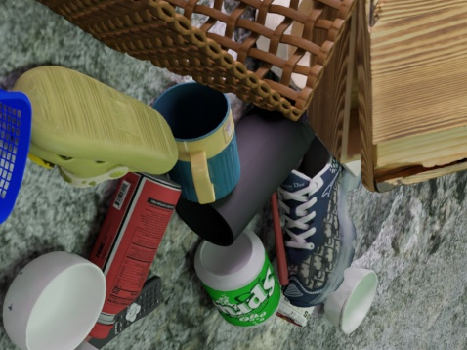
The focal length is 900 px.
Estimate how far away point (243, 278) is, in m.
1.09
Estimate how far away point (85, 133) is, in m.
0.77
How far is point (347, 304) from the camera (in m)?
1.49
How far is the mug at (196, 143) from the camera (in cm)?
93.8
